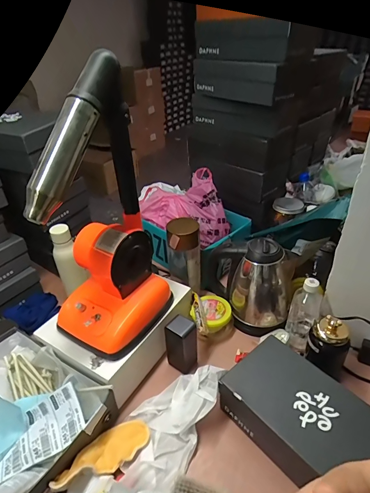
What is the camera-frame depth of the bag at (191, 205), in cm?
101.4
